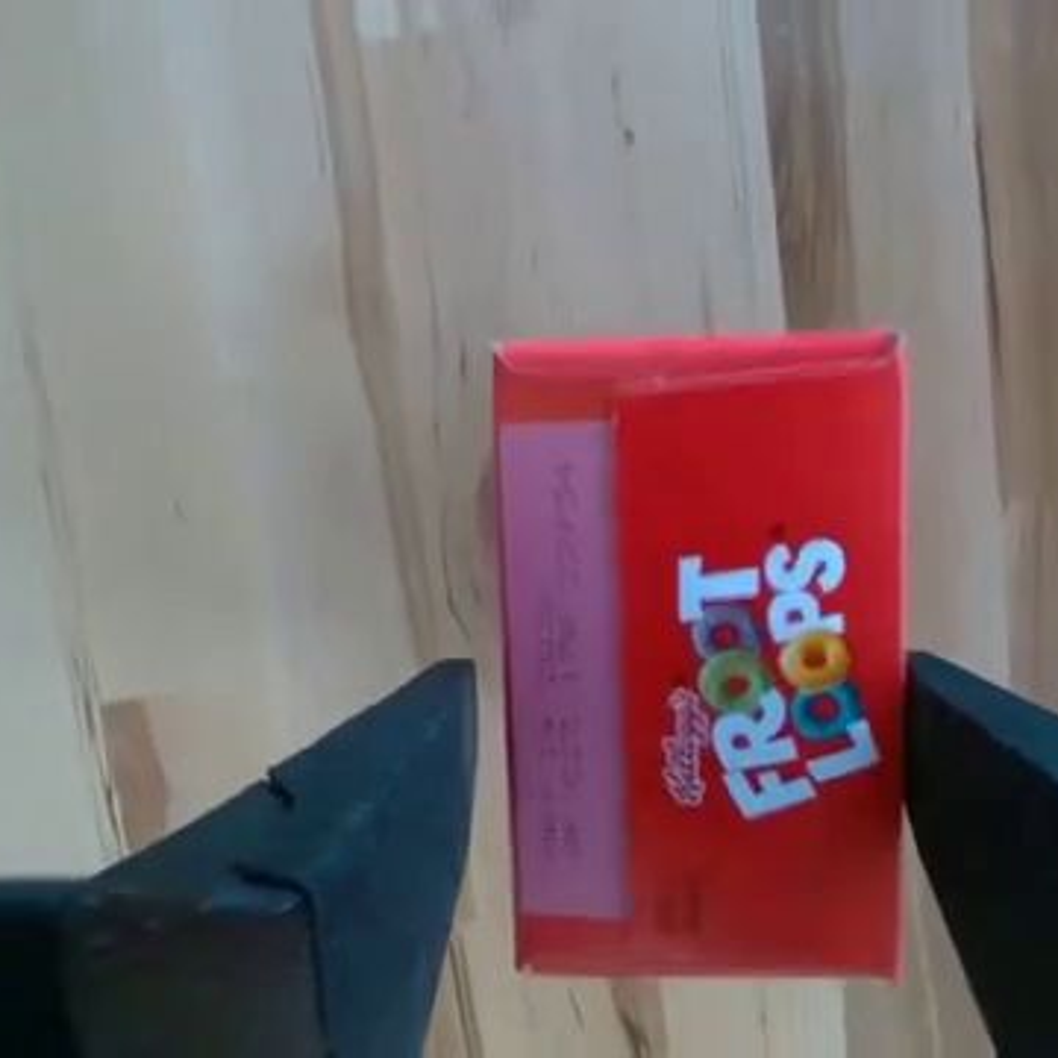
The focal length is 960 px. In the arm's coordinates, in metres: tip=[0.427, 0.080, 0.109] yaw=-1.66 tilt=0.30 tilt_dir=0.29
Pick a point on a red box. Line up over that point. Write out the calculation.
Red box: pixel (697, 648)
Going straight down, the gripper lands at: (696, 691)
Offset right in the picture ≈ 0.000 m
Offset up in the picture ≈ 0.007 m
Picture right, in the arm's axes = (cos(yaw), sin(yaw)) = (cos(-1.66), sin(-1.66)) = (-0.089, -0.996)
Picture up, in the arm's axes = (-sin(yaw), cos(yaw)) = (0.996, -0.089)
Move = offset right × picture right + offset up × picture up = 0.000 × (-0.089, -0.996) + 0.007 × (0.996, -0.089) = (0.007, -0.001) m
Goal = tip + move = (0.427, 0.080) + (0.007, -0.001) = (0.434, 0.079) m
Length of the move = √(0.007² + (-0.001)²) = 0.007 m
Lined up before the move (within 0.02 m)? 0.007 < 0.02, so yes
